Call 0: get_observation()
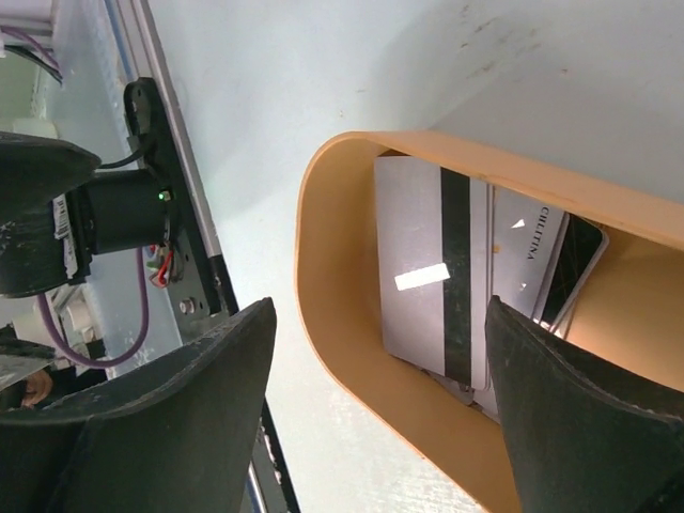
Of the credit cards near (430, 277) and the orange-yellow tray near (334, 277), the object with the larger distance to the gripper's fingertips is the orange-yellow tray.
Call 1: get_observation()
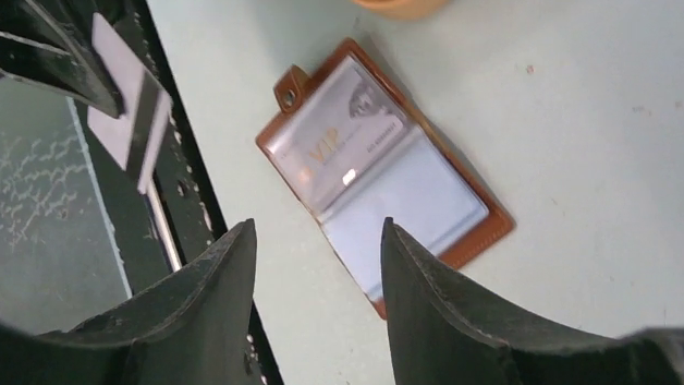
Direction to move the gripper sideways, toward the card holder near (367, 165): right.
